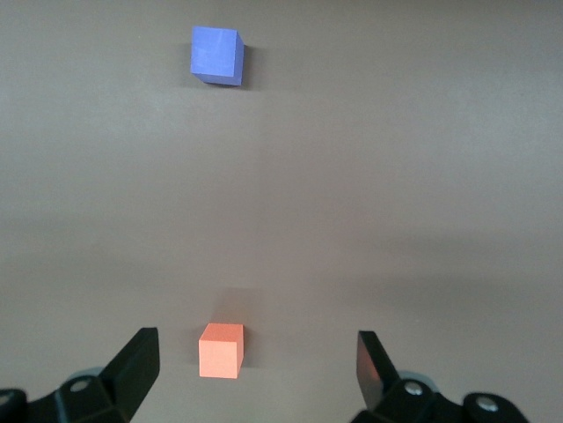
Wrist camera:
1. Next target the blue block located at (217, 48): what gripper-frame move gets the fingertips there?
7.4 cm left / 24.3 cm up / 31.6 cm forward
2. How far above or below the gripper's pointing line is the orange block located at (222, 341) in the wrist camera image?
18.3 cm down
3. Left or right of the claw is the orange block located at (222, 341)?
left
4. After going 54 cm forward, am I still short of the orange block located at (222, 341)? (Y/N)
N
